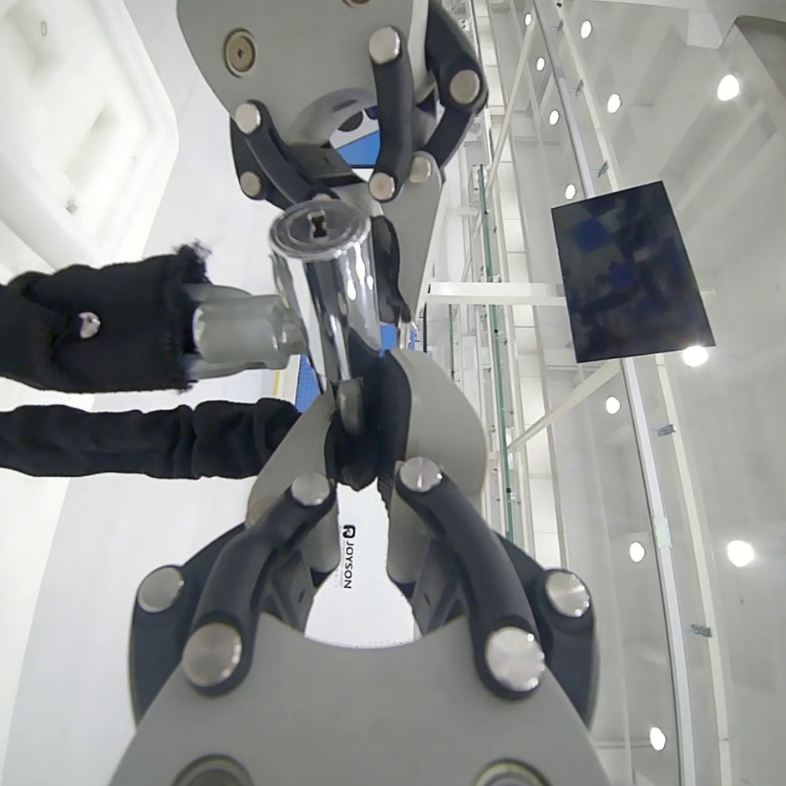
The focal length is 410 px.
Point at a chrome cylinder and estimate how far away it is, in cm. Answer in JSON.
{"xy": [320, 242], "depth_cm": 8.0}
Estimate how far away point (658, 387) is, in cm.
347.5
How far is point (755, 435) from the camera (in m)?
3.273
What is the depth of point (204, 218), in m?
1.871
